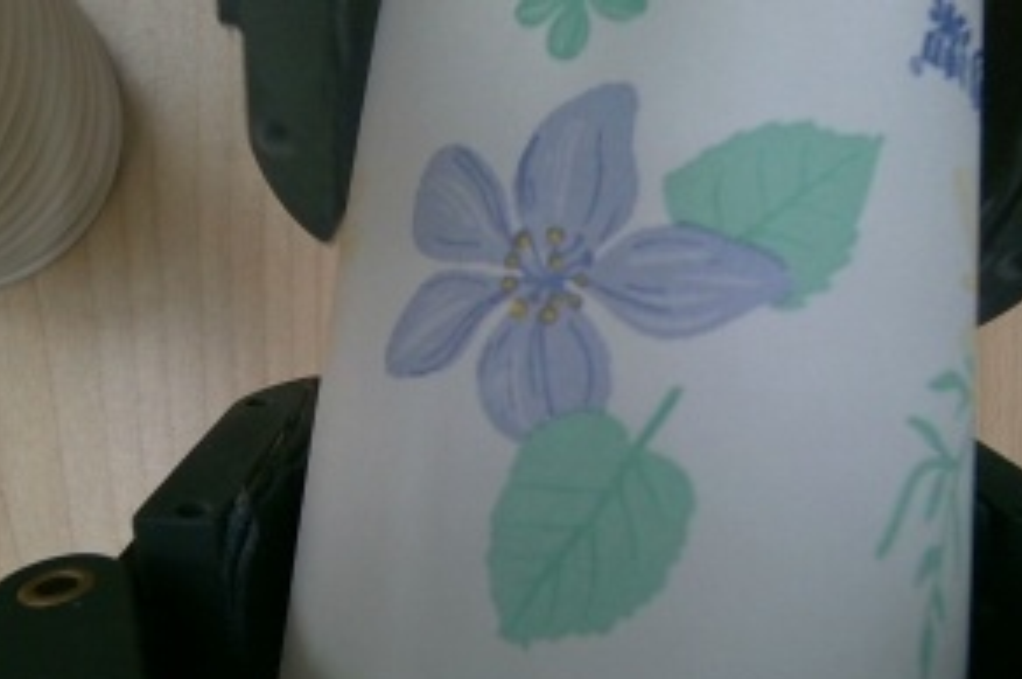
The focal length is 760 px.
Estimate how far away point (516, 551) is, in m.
0.05
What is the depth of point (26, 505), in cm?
15.9
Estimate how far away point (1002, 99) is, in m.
0.07
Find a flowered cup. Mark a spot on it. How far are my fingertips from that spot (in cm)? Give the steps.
Where the fingertips would meet: at (557, 433), depth ≈ 11.2 cm
Flowered cup: at (628, 645), depth ≈ 4.4 cm
Ahead = object depth − fingertip depth = 4.4 − 11.2 = -6.8 cm
Right of the fingertips ≈ -0.2 cm
Down from the fingertips ≈ 1.1 cm
Distance = √(ahead² + right² + down²) = √((-6.8)² + (-0.2)² + 1.1²) = 6.9 cm
